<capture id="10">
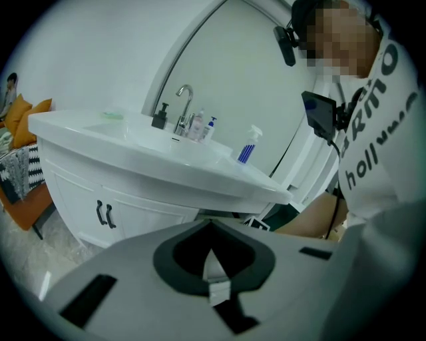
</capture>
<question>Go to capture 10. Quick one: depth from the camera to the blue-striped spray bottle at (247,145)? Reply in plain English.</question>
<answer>It's about 57.9 cm away.</answer>
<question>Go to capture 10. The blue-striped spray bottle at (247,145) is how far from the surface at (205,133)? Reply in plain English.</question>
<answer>Just about 26.2 cm.</answer>
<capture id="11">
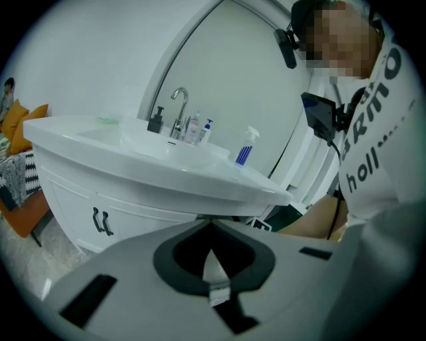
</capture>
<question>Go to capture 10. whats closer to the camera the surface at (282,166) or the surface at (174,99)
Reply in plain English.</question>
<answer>It's the surface at (174,99).</answer>
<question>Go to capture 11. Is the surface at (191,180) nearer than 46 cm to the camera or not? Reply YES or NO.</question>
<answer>YES</answer>
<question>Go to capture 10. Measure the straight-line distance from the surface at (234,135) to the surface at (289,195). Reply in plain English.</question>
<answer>The distance is about 71.4 cm.</answer>
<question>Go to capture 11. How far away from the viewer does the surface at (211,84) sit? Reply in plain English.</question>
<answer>Its depth is about 66.2 cm.</answer>
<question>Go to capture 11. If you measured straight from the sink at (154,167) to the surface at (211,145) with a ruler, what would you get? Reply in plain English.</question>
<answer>roughly 54.6 cm</answer>
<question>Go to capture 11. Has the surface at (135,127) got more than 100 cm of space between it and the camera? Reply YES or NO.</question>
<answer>NO</answer>
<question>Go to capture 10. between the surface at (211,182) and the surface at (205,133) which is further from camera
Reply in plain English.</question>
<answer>The surface at (205,133), I'd say.</answer>
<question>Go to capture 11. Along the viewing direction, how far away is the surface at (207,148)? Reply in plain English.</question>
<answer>65.6 cm.</answer>
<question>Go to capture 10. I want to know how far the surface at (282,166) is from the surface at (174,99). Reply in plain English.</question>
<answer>About 144.0 cm.</answer>
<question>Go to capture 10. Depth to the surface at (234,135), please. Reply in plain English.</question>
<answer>The camera is 91.0 cm from the surface at (234,135).</answer>
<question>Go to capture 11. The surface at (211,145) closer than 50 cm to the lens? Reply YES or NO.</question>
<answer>NO</answer>
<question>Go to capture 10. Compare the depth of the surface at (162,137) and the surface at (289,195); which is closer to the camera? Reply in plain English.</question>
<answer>The surface at (289,195) is the nearer one.</answer>
